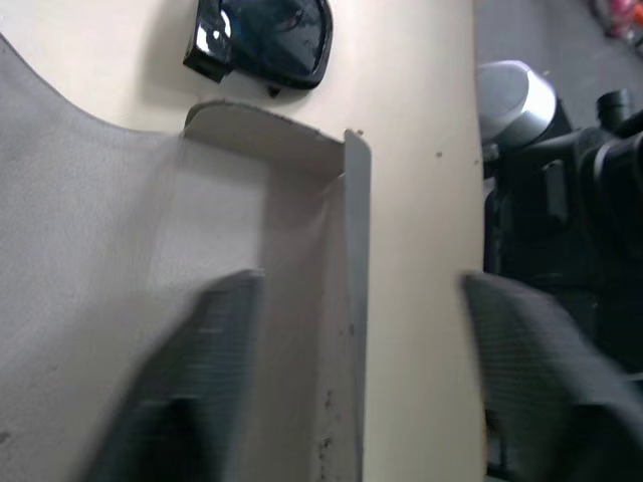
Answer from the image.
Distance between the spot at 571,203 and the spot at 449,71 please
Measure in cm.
About 16.4 cm apart.

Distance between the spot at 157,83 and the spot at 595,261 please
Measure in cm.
About 30.1 cm apart.

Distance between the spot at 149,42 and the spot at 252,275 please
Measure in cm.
About 9.6 cm apart.

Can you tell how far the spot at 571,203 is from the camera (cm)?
I'd estimate 28.7 cm.

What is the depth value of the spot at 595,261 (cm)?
About 28.3 cm.

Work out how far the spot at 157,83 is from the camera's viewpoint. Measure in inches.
Somewhere near 5.2 in.

